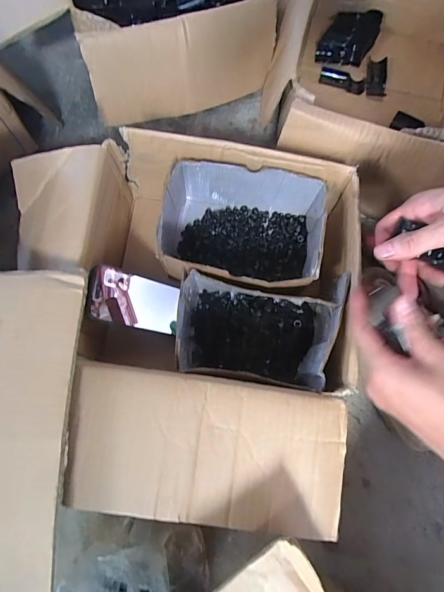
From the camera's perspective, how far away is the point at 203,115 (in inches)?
24.73

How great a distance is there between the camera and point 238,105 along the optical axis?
63.9 cm

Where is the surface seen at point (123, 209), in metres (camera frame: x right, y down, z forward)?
(-0.144, -0.125, 0.519)

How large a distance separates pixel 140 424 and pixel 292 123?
1.409ft

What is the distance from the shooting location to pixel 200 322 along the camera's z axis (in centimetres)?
51.4

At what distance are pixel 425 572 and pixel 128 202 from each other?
638 millimetres

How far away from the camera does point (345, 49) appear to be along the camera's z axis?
2.128ft

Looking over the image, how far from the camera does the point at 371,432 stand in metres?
0.497

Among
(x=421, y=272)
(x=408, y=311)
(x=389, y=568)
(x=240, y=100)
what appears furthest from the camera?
(x=240, y=100)

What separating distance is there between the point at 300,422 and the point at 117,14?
0.629m

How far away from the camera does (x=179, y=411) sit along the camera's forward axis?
0.364m

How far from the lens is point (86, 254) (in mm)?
415

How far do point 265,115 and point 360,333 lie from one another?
17.48 inches

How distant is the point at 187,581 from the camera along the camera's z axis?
0.427m

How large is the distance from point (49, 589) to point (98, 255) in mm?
328

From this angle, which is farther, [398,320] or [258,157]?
[258,157]

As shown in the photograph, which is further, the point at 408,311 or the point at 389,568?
the point at 389,568

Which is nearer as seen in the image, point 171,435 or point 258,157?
point 171,435

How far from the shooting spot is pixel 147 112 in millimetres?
600

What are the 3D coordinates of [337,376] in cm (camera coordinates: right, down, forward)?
(13.2, 9.1, 40.8)

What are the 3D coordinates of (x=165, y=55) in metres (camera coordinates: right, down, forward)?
(-0.086, -0.363, 0.540)

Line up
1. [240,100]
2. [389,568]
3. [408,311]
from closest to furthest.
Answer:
[408,311], [389,568], [240,100]

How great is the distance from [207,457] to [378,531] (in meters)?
0.290
